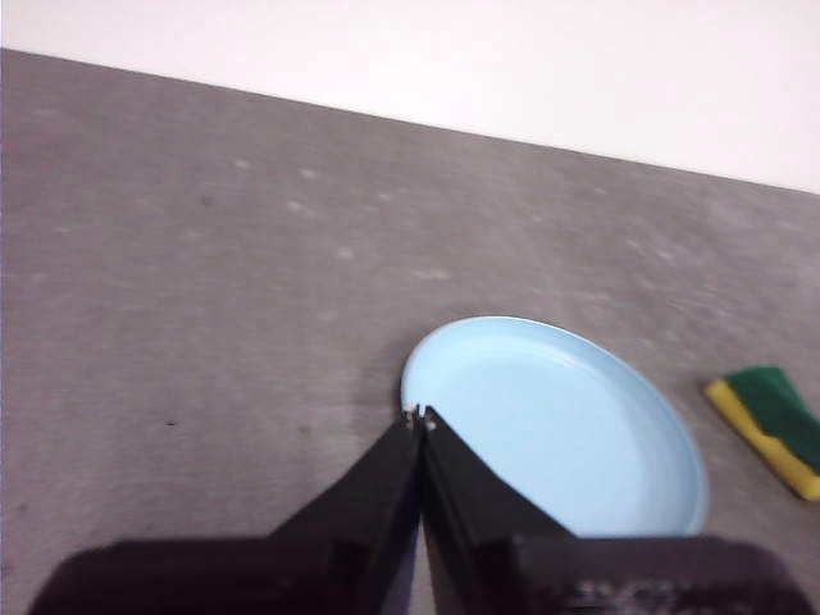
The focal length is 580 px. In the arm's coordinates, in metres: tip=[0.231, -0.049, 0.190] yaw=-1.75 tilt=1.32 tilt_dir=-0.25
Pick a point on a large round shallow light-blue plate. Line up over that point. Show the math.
Large round shallow light-blue plate: at (568, 423)
Going straight down, the gripper lands: below the image
Offset right in the image ≈ 0.154 m
Offset up in the image ≈ 0.205 m
Image right, in the arm's axes = (cos(yaw), sin(yaw)) = (cos(-1.75), sin(-1.75)) = (-0.178, -0.984)
Image up, in the arm's axes = (-sin(yaw), cos(yaw)) = (0.984, -0.178)
Move = offset right × image right + offset up × image up = 0.154 × (-0.178, -0.984) + 0.205 × (0.984, -0.178) = (0.174, -0.188) m
New position = tip + move = (0.231, -0.049) + (0.174, -0.188) = (0.405, -0.237) m
Distance to move = √(0.174² + (-0.188)²) = 0.256 m
Lined up before moving (within 0.02 m)? 0.256 ≥ 0.02, so no
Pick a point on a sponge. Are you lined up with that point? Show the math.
Sponge: at (756, 397)
Going straight down, the gripper lands: below the image
Offset right in the image ≈ 0.311 m
Offset up in the image ≈ 0.247 m
Image right, in the arm's axes = (cos(yaw), sin(yaw)) = (cos(-1.75), sin(-1.75)) = (-0.178, -0.984)
Image up, in the arm's axes = (-sin(yaw), cos(yaw)) = (0.984, -0.178)
Move = offset right × image right + offset up × image up = 0.311 × (-0.178, -0.984) + 0.247 × (0.984, -0.178) = (0.188, -0.350) m
New position = tip + move = (0.231, -0.049) + (0.188, -0.350) = (0.419, -0.399) m
Distance to move = √(0.188² + (-0.350)²) = 0.397 m
Lined up (within 0.02 m)? 0.397 ≥ 0.02, so no
